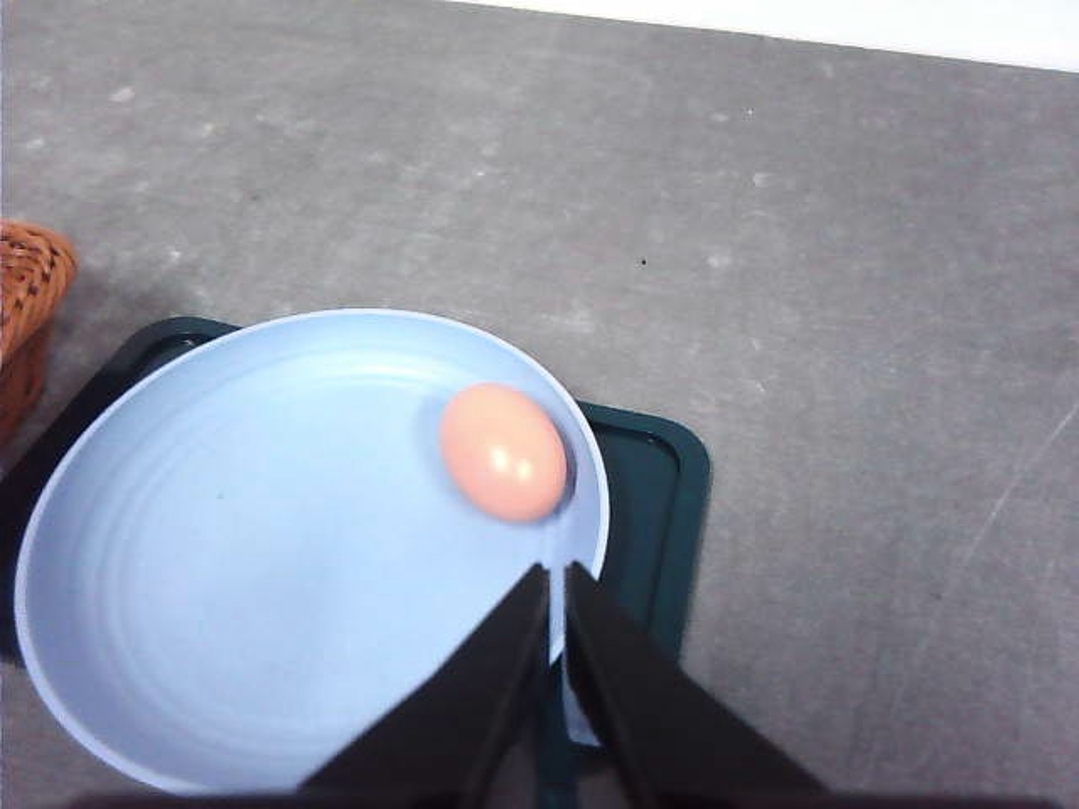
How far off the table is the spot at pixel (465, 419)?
4.5 centimetres.

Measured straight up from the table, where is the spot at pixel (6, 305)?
5.7 centimetres.

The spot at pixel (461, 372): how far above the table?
1.6 centimetres.

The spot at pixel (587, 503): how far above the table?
2.6 centimetres.

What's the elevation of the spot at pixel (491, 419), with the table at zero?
4.6 centimetres.

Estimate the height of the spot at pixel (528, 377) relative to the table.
3.0 centimetres.

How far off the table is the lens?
25.9 centimetres.

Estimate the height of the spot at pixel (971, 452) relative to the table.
0.0 centimetres.

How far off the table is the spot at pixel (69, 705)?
2.8 centimetres.

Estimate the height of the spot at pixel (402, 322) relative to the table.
2.9 centimetres.

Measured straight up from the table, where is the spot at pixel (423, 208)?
0.0 centimetres.

